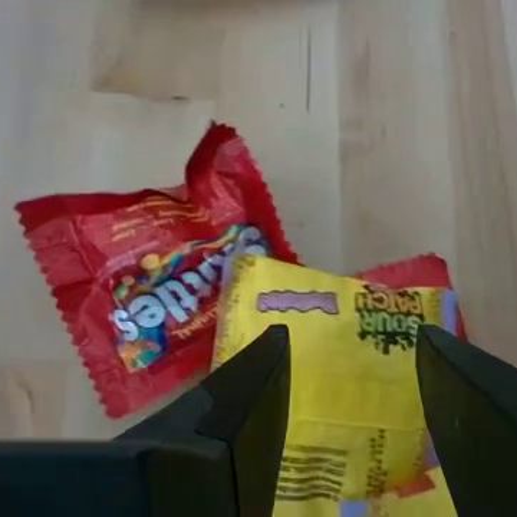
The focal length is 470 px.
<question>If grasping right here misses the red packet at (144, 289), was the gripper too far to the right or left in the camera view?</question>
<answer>Right</answer>
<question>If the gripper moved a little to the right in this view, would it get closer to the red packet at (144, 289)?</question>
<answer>No</answer>
